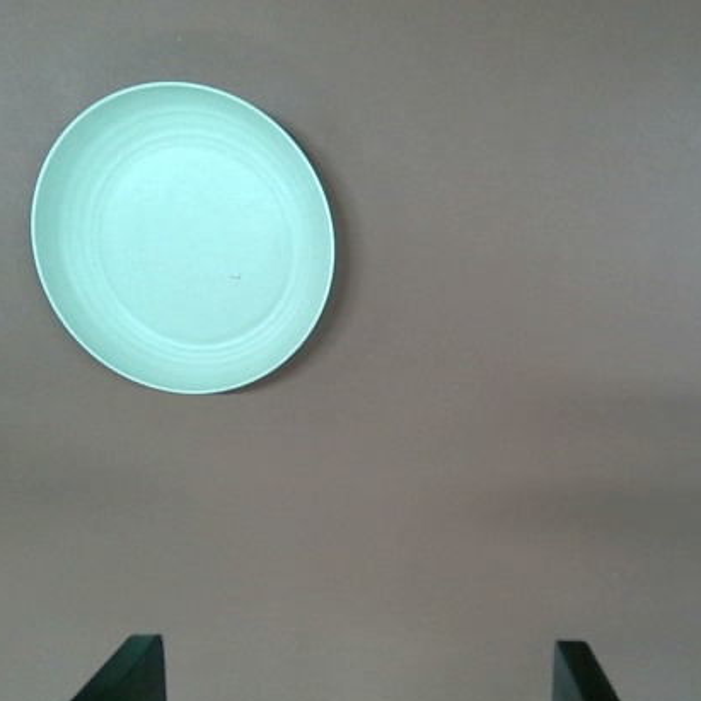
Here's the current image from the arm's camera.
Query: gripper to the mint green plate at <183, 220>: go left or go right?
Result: left
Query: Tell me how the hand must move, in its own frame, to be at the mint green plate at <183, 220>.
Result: left: 16.0 cm, up: 16.6 cm, forward: 36.8 cm
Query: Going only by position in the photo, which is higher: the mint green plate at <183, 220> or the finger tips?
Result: the mint green plate at <183, 220>
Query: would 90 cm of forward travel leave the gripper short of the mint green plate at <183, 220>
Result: no
